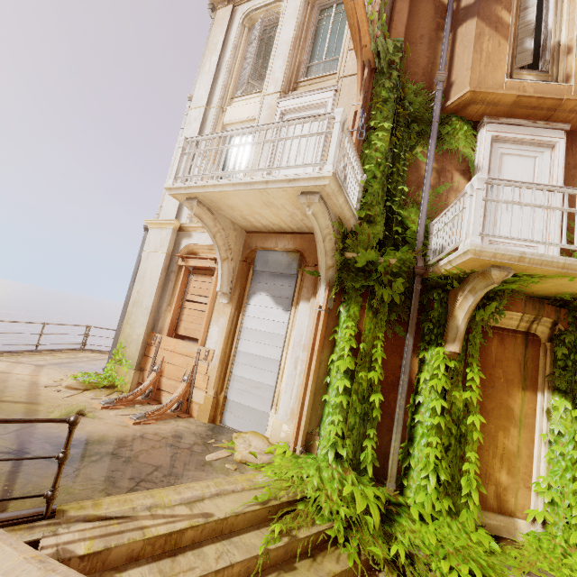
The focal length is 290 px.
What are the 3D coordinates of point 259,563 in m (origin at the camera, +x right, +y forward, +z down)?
(-0.33, 3.25, 3.10)

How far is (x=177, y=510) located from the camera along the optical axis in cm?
339

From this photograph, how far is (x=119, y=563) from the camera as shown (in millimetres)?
2756

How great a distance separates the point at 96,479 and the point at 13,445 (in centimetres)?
149

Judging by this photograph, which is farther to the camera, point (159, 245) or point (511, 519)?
point (159, 245)

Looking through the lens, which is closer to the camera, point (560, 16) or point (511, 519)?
point (511, 519)

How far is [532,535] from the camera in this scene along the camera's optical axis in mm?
4758

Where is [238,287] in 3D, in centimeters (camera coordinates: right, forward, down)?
(-122, 702, -3)

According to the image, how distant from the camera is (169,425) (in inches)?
232

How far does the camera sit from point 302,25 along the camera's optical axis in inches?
322

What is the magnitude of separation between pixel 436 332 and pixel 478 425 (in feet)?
5.54

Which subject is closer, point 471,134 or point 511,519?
point 511,519

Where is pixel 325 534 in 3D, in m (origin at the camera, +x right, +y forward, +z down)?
(0.49, 3.90, 3.32)

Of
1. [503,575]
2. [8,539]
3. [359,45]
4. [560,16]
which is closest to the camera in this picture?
[8,539]

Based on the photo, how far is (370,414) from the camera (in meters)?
5.29

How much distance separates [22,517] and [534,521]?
24.4ft

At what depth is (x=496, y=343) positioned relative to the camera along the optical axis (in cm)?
563

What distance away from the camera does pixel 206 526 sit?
10.8 feet

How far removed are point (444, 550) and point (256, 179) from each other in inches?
247

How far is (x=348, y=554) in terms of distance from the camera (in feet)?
12.1

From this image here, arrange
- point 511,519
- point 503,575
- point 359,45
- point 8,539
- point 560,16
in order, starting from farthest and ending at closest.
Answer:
point 560,16
point 359,45
point 511,519
point 503,575
point 8,539

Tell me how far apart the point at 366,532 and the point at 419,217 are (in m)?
5.55

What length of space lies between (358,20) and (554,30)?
180 inches
